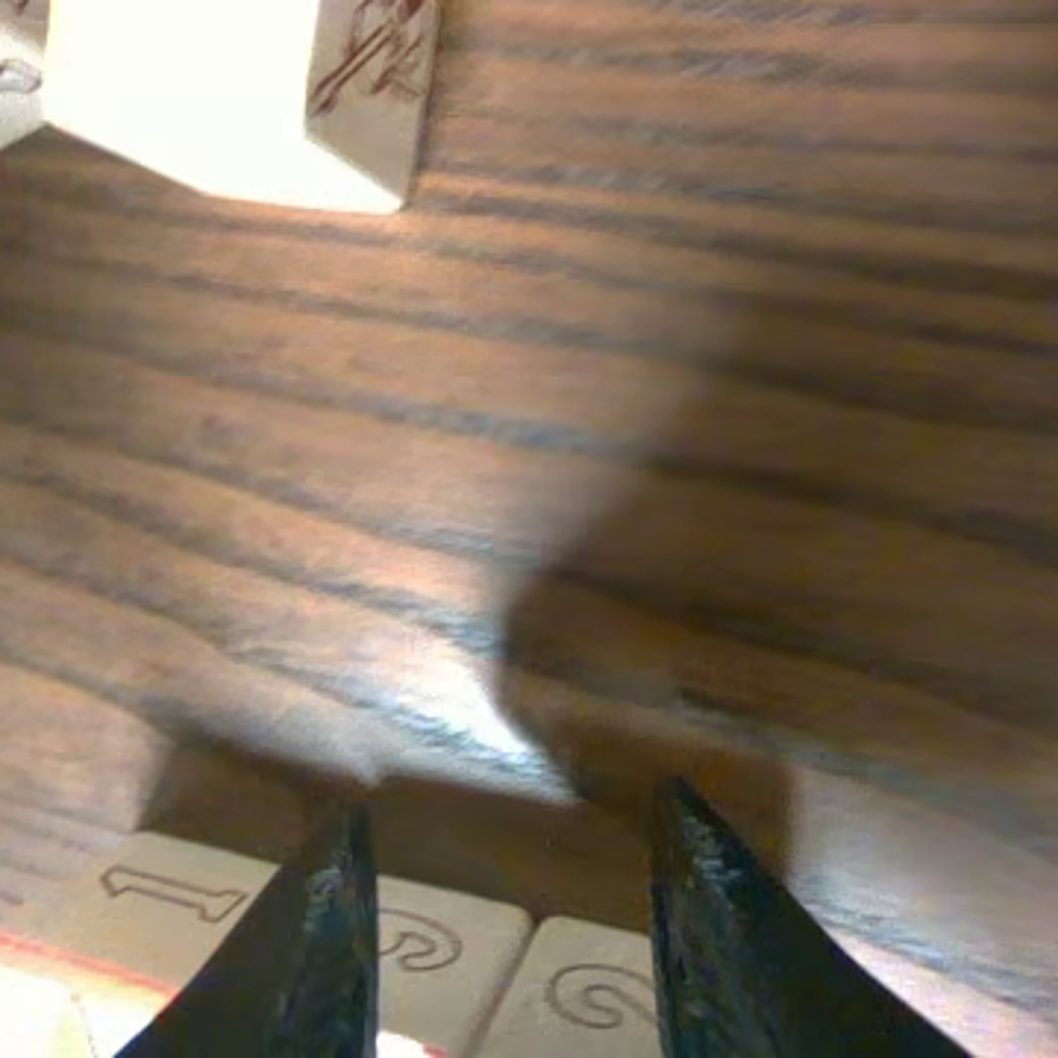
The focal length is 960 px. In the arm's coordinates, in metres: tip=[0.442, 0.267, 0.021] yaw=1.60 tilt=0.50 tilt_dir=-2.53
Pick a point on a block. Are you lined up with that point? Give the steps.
Block: pixel (254, 92)
Where the gripper would land: (541, 801)
Offset right in the picture ≈ -0.021 m
Offset up in the picture ≈ 0.076 m
Picture right, in the arm's axes = (cos(yaw), sin(yaw)) = (cos(1.60), sin(1.60)) = (-0.029, 1.000)
Picture up, in the arm's axes = (-sin(yaw), cos(yaw)) = (-1.000, -0.029)
Move = offset right × picture right + offset up × picture up = -0.021 × (-0.029, 1.000) + 0.076 × (-1.000, -0.029) = (-0.075, -0.023) m
New position = tip + move = (0.442, 0.267) + (-0.075, -0.023) = (0.367, 0.244) m
Length of the move = √((-0.075)² + (-0.023)²) = 0.078 m
Lined up (within 0.02 m)? 0.078 ≥ 0.02, so no
